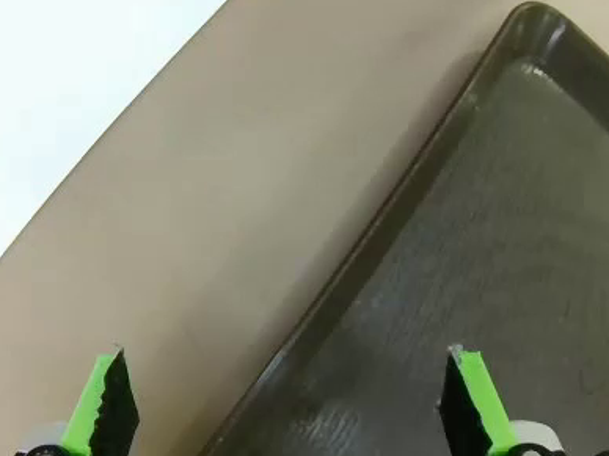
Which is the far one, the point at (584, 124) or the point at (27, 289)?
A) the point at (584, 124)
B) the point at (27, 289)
A
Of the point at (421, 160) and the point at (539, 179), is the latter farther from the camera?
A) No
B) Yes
B
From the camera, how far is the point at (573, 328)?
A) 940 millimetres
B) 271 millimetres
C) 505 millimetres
B
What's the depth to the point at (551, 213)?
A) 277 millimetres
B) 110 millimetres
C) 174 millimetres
A
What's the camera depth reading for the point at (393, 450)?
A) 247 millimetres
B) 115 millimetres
A
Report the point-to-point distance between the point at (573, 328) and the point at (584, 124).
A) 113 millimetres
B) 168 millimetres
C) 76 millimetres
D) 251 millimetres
A
